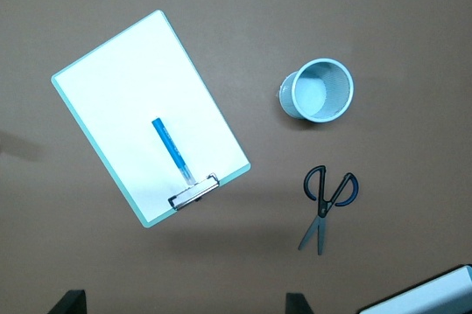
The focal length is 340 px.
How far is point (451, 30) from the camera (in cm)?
56.6
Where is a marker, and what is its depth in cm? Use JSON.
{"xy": [172, 150], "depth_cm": 57.8}
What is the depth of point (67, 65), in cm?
57.3
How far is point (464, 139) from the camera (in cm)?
59.3
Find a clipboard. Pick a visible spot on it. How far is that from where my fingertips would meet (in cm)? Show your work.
Where the fingertips would meet: pixel (189, 301), depth: about 16.4 cm
Clipboard: pixel (148, 115), depth: about 58.4 cm
Ahead = object depth - fingertip depth = 58.4 - 16.4 = 42.0 cm
Right of the fingertips: about -9.8 cm
Down from the fingertips: about -16.9 cm
Distance = sqrt(ahead^2 + right^2 + down^2) = sqrt(42.0^2 + (-9.8)^2 + (-16.9)^2) = 46.3 cm
